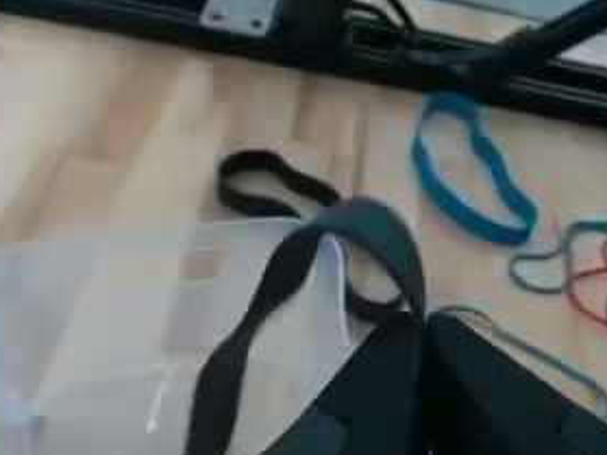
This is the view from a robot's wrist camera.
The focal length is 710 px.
[request] How far back from the spot at pixel (x=253, y=190) is the spot at pixel (x=558, y=27) along the optical axis?
[reply] 7.7 centimeters.
[request] Depth-wise, the spot at pixel (x=592, y=314) or the spot at pixel (x=462, y=410): which comes first?
[reply] The spot at pixel (x=462, y=410).
[request] At what distance from the camera does the spot at pixel (x=62, y=443) appear?
[reply] 29.7 centimeters.
[request] Is it the case that the spot at pixel (x=423, y=64) is closer to the camera than the spot at pixel (x=286, y=181)?
[reply] No.
